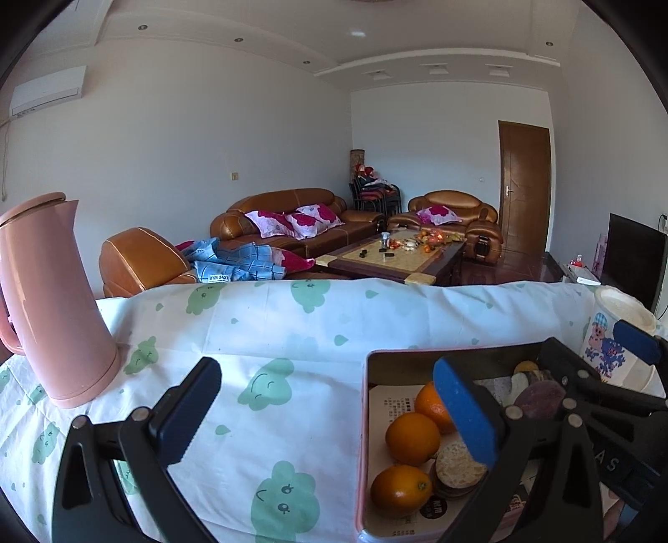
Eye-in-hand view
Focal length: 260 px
the spot at pixel (327, 92) z distance from camera: 11.1 ft
depth reading for the spot at pixel (238, 102): 7.5 ft
the spot at pixel (536, 378) depth: 0.5 ft
the spot at pixel (184, 148) camera depth: 6.5 ft
estimated depth of the spot at pixel (186, 289): 1.0 ft
the spot at pixel (347, 155) z-depth: 13.5 ft
